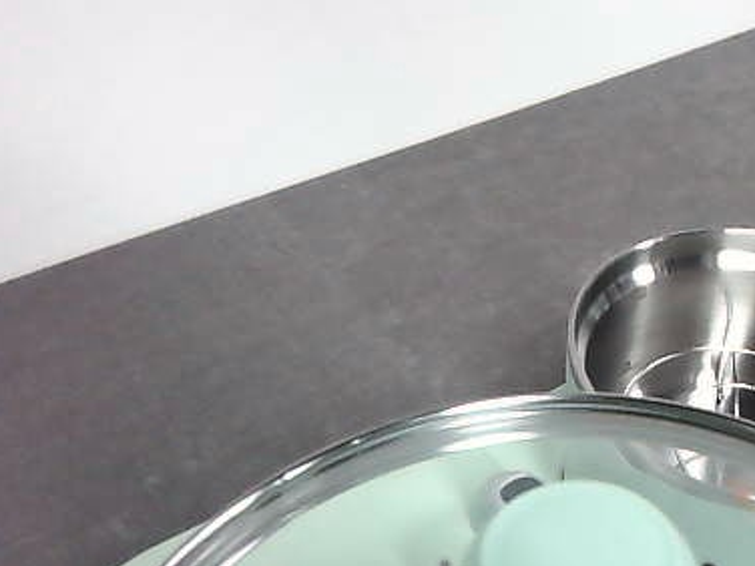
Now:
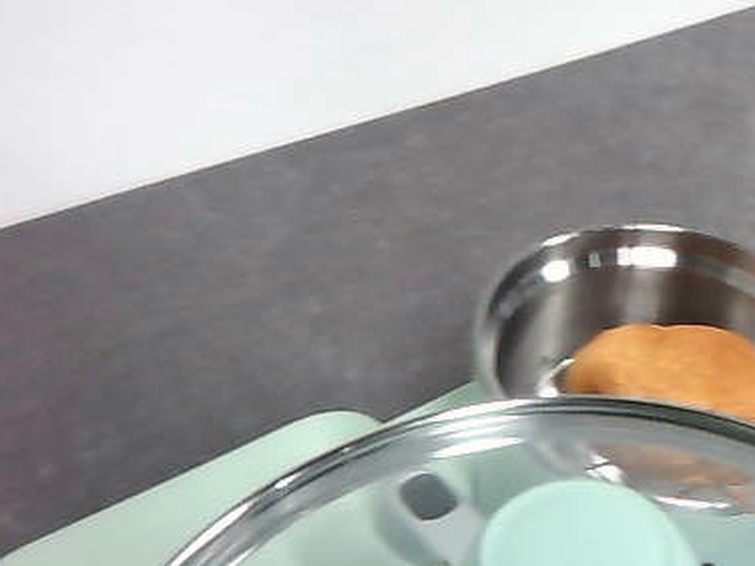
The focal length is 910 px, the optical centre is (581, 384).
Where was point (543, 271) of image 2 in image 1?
[631, 276]
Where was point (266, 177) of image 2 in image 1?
[343, 194]
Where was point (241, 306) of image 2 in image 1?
[327, 319]
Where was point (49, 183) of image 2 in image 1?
[140, 206]
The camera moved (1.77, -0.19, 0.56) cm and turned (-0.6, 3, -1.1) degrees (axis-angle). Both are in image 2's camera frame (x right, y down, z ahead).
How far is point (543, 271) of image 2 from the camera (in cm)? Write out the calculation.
Match in image 1: (631, 276)
Lens distortion: small
Without the rotation = (631, 276) rotated by (0.6, -3, 1.1) degrees = (585, 267)
Parallax in x = 585 - 543 = 42 px
Pixels from centre = 585 - 581 = 4 px
Depth = (focal length × move right - pixels from centre × move ahead) / parallax = (910 × 1.77 - 4 × 0.56) / 42 = (1610.7 - 2.24) / 42 = 1608.46 / 42 = 38.3 cm
